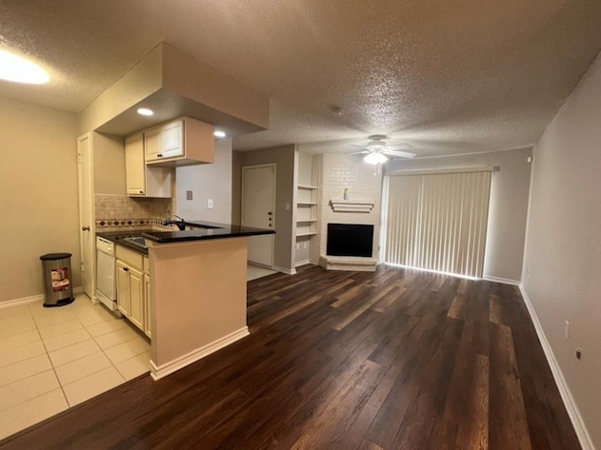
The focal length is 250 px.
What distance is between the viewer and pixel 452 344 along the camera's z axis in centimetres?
251

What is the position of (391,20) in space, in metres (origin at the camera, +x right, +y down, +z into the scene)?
(0.53, -1.19, 1.47)

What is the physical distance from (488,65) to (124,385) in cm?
357

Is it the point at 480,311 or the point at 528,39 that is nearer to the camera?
the point at 528,39

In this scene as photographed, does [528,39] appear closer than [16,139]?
Yes

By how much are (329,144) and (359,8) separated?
10.3 feet

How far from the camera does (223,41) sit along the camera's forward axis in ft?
5.63

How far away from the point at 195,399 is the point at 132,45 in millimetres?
2530

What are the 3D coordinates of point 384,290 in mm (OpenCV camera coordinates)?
(1343, 1051, 4045)

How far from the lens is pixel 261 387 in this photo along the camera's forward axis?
1.85m

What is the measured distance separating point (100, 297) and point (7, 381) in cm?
131

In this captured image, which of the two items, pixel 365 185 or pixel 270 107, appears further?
pixel 365 185

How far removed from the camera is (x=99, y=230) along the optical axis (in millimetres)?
3026

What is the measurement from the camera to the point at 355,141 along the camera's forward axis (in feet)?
13.8

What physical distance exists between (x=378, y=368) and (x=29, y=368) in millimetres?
2755

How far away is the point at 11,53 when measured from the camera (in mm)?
1914

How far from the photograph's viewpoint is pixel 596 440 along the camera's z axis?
1.37m

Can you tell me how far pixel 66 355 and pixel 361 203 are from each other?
4.85 m

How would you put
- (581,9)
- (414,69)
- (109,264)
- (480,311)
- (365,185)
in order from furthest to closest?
1. (365,185)
2. (480,311)
3. (109,264)
4. (414,69)
5. (581,9)

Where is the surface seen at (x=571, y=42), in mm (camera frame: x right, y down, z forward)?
(1720, -1158, 1603)

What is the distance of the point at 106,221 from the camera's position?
10.1ft

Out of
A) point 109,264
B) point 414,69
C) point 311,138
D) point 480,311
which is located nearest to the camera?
point 414,69

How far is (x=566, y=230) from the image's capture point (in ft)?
7.03
